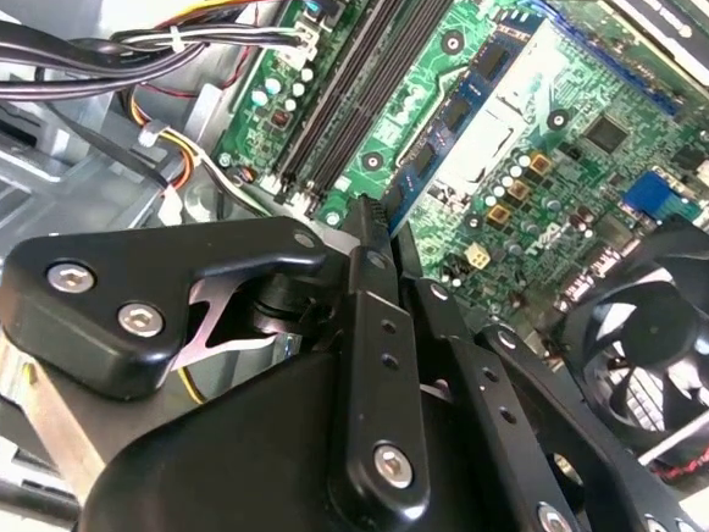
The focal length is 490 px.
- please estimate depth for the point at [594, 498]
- 3.6 inches
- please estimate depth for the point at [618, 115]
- 10.7 inches
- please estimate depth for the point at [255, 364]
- 13.1 inches
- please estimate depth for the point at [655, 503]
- 3.5 inches
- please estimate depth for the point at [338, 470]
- 2.6 inches
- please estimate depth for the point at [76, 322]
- 2.7 inches
